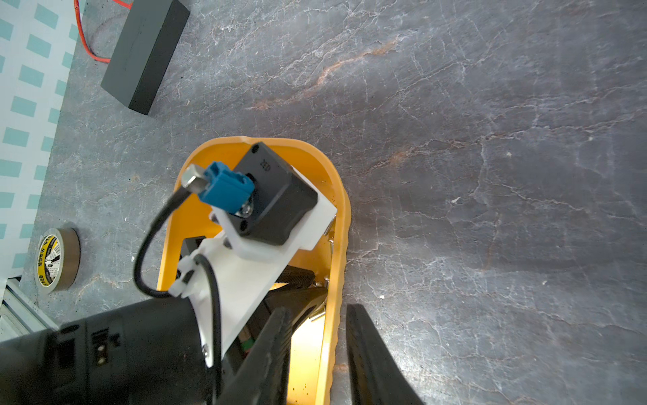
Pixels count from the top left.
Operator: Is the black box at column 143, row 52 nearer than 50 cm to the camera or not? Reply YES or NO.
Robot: YES
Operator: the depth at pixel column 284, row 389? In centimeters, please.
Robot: 8.5 cm
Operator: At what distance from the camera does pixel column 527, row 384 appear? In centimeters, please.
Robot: 15.4 cm
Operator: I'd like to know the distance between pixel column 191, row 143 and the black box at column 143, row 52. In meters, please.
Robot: 0.156 m
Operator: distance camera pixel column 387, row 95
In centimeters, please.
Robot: 21.4 cm
